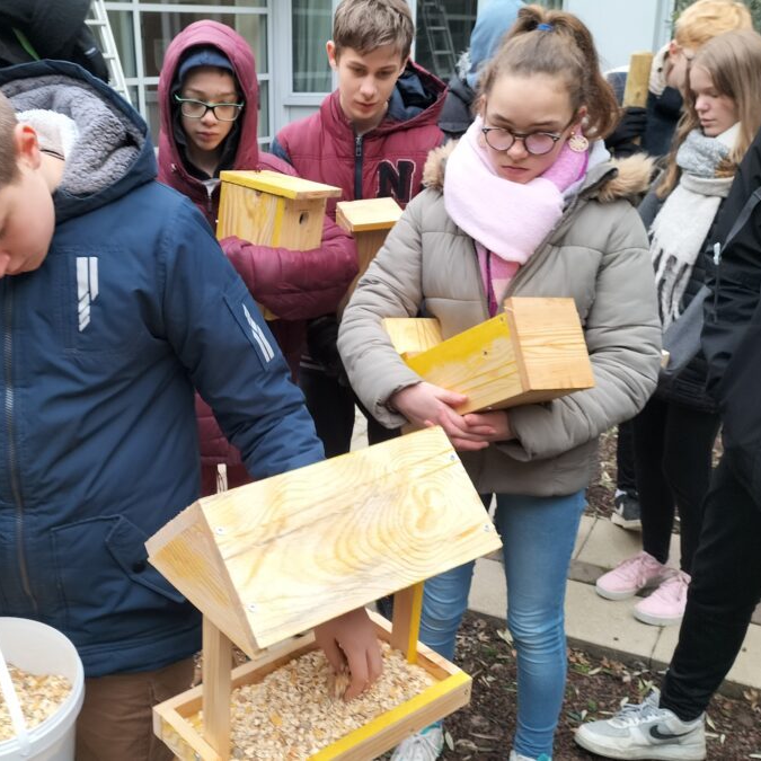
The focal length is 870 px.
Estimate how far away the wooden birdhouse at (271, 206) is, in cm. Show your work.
Edges: (220, 177), (339, 194)
Real size ~ 33.5 cm
Apparent size = sqrt((339 - 220)**2 + (194 - 177)**2) = 120 px
Depth = focal length * real size / apparent size = 870 * 33.5 / 120 = 242.9 cm
